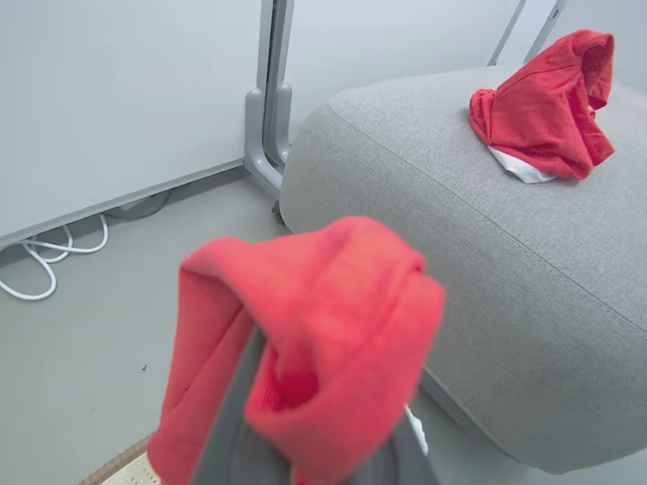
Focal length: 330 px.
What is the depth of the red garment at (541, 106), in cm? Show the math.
Actual span ~ 12.5 cm
Edge pixels: (541, 171), (542, 51)
Span in the image = sqrt((542 - 541)**2 + (171 - 51)**2) = 120 px
Distance = focal length * actual span / span in the image = 330 * 12.5 / 120 = 34.4 cm
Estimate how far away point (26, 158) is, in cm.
47.5
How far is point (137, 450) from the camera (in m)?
0.29
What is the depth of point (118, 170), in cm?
58.7
